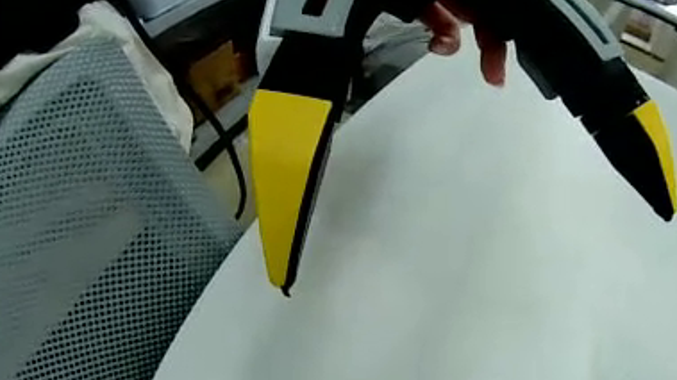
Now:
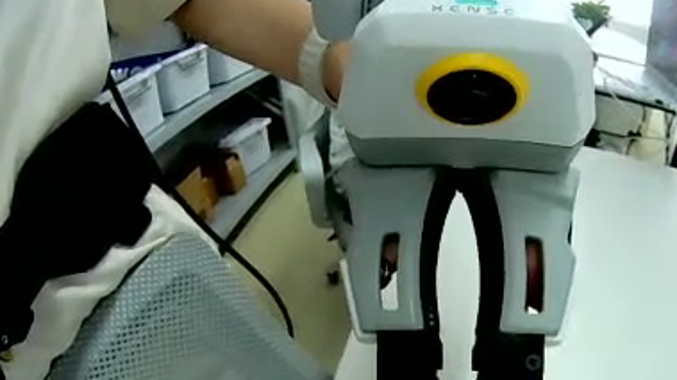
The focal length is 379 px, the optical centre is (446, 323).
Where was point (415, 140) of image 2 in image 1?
moved
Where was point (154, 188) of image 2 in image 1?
[101, 3]
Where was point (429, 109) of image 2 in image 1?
moved
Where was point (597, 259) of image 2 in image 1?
hidden
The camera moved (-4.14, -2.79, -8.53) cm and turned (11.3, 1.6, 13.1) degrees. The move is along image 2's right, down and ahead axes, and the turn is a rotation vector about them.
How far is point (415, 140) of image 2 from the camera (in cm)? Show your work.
Match in image 1: it moved, so can't triangulate
Estimated depth ≈ 10.0 cm
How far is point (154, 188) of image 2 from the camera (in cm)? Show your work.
Match in image 1: (101, 3)
Lens distortion: too large to triangulate
Estimated depth ≈ 18.5 cm
